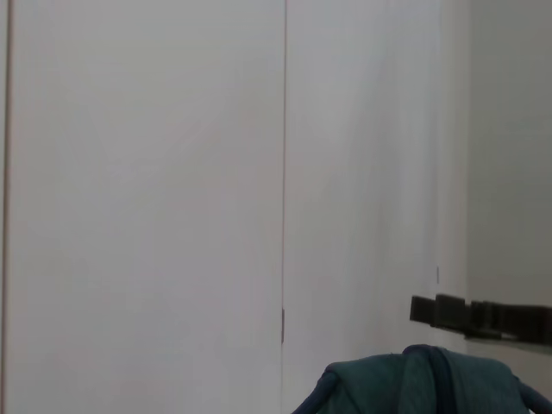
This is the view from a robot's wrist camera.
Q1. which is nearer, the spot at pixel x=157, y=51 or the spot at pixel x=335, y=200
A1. The spot at pixel x=157, y=51 is in front.

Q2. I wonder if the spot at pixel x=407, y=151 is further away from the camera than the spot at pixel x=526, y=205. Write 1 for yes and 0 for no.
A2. 0

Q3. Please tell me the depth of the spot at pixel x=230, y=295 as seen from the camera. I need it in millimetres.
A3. The depth is 576 mm.

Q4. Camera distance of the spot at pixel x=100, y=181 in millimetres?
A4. Depth: 429 mm.

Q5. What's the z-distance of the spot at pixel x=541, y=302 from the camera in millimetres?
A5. Approximately 1448 mm.

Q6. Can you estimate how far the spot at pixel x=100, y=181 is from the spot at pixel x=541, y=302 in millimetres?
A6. Roughly 1373 mm.

